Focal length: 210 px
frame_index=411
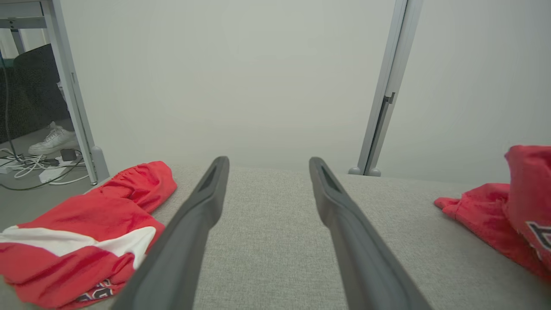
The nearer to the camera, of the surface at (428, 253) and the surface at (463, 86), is the surface at (428, 253).
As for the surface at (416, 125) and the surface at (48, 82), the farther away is the surface at (48, 82).
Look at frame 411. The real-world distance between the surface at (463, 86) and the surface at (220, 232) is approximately 78 cm.
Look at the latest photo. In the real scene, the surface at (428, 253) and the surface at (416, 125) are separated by 54 cm, point to point.
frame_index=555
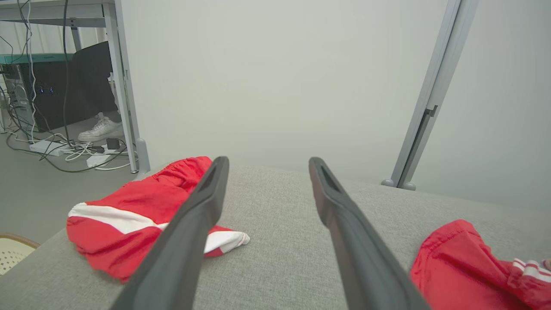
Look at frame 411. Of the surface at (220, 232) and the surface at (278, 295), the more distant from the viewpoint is the surface at (220, 232).
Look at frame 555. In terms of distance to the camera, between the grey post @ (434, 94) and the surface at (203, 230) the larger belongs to the grey post @ (434, 94).
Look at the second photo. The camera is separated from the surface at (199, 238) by 7 cm.
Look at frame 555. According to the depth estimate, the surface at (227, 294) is 21 cm from the camera.
